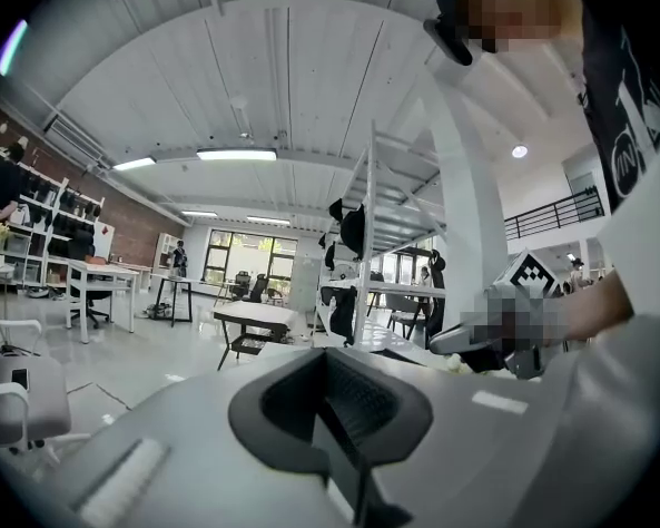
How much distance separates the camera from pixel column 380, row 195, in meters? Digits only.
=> 1.512
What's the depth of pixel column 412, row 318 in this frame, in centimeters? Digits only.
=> 159.5
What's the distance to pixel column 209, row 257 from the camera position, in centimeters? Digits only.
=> 421.6
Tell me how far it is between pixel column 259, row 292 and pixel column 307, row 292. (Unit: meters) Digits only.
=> 1.527
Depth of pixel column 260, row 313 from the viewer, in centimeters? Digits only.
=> 142.1
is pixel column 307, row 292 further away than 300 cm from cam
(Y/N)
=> Y
